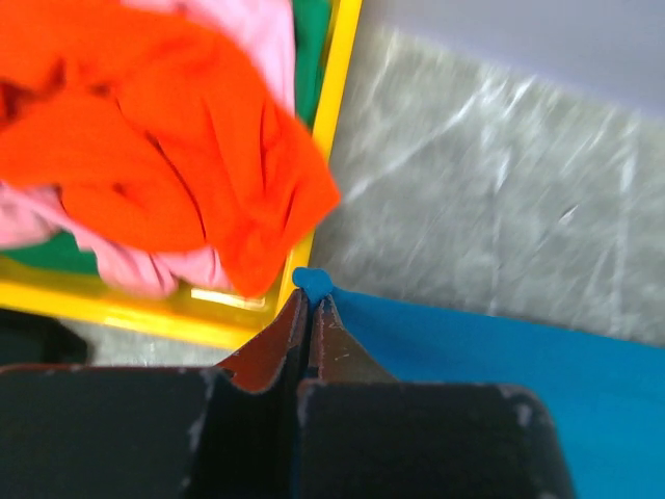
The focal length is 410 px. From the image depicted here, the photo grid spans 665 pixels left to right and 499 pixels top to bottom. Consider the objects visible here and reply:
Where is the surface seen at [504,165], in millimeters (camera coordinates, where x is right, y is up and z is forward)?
(127, 63, 296)

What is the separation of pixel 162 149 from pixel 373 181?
0.456ft

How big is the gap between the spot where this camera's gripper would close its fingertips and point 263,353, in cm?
6.2

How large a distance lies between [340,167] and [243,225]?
88 mm

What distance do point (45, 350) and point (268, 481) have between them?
24.1cm

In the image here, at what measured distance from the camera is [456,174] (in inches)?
11.52

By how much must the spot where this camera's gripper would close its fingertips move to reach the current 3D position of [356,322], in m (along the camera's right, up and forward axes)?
(0.016, -0.009, 0.007)

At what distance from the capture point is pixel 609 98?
0.30 metres

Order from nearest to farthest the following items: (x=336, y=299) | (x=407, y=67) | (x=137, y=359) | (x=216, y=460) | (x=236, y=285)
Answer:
(x=216, y=460), (x=336, y=299), (x=236, y=285), (x=137, y=359), (x=407, y=67)

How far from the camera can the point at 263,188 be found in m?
0.22

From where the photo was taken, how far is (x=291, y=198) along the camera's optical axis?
0.699 ft

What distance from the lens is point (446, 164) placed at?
292 mm

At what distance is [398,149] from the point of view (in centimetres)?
28.9

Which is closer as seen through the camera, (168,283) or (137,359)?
(168,283)

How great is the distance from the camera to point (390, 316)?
0.16 meters

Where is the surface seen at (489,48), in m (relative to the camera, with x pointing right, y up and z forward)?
(0.116, 0.148, 0.293)

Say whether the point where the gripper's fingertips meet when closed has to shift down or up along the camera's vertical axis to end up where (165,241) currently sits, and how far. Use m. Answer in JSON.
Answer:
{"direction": "up", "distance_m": 0.024}

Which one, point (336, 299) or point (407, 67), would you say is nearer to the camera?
point (336, 299)

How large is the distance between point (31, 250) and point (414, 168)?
0.25 meters

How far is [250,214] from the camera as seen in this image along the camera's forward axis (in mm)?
220

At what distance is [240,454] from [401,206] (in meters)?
0.25

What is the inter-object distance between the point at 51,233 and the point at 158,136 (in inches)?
3.38

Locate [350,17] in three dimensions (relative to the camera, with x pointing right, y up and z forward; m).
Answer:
(0.011, 0.131, 0.225)

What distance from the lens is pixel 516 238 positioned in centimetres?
29.6

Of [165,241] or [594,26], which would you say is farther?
[594,26]

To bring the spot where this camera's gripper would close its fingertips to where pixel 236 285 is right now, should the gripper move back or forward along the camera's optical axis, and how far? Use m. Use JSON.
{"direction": "forward", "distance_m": 0.093}

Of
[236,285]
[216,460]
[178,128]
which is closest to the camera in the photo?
[216,460]
